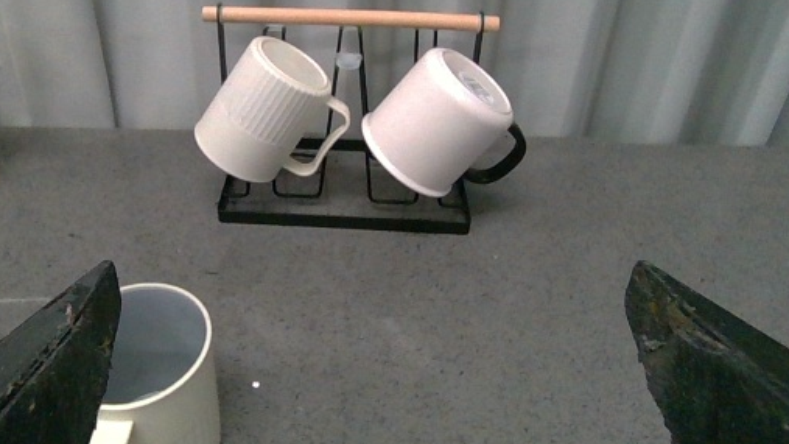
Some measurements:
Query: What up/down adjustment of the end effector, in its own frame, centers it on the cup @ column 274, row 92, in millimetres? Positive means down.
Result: 143
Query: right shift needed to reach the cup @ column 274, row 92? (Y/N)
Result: N.
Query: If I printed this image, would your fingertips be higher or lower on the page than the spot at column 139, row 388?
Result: Higher.
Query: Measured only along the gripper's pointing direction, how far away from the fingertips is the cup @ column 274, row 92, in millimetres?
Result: 362
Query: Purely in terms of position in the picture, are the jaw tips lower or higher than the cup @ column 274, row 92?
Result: Lower.
